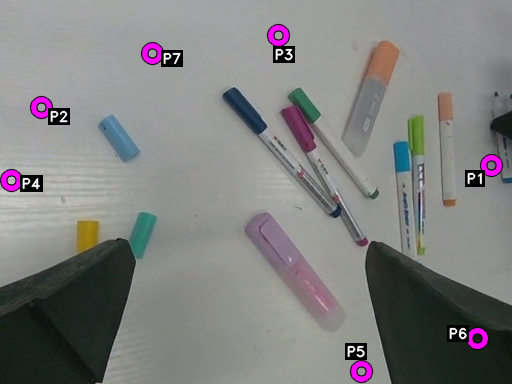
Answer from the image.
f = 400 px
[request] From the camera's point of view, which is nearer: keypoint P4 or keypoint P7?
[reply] keypoint P4
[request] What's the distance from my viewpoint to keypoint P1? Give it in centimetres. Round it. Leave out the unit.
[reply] 47
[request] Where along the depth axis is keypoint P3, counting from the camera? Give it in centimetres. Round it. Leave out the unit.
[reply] 34
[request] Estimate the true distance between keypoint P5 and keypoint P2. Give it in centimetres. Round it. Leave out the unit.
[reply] 33
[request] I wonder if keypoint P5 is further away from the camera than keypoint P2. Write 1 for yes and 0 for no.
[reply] 1
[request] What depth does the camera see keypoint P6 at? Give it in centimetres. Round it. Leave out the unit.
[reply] 7
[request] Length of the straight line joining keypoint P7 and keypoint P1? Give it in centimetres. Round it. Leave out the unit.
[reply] 40
